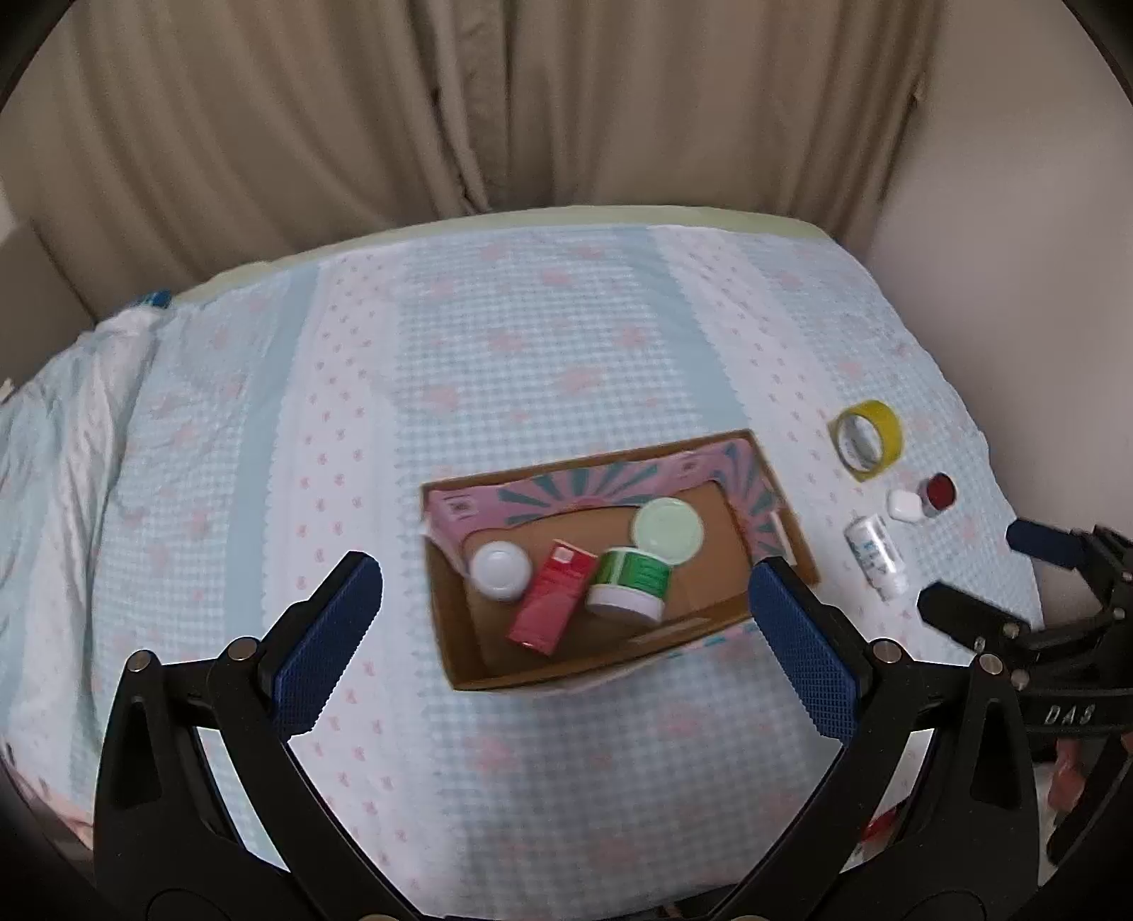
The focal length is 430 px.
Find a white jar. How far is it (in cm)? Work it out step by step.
Position in the image: (500, 569)
Edge pixels: (474, 553), (526, 588)
Size in pixels = √((526 − 474)² + (588 − 553)²) = 63 px
True size ≈ 5.6 cm
Distance from the camera = focal length × true size ÷ size in pixels = 430 × 5.6 ÷ 63 = 38.2 cm
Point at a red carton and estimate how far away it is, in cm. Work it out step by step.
Position in the image: (554, 603)
Edge pixels: (529, 586), (577, 610)
Size in pixels = √((577 − 529)² + (610 − 586)²) = 54 px
True size ≈ 4.7 cm
Distance from the camera = focal length × true size ÷ size in pixels = 430 × 4.7 ÷ 54 = 37.4 cm
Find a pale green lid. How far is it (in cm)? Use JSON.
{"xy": [668, 532], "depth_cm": 40.0}
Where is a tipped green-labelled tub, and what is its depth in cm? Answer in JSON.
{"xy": [629, 582], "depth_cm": 35.2}
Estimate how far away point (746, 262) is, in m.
0.738
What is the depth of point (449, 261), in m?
0.699
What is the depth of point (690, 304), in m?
0.650
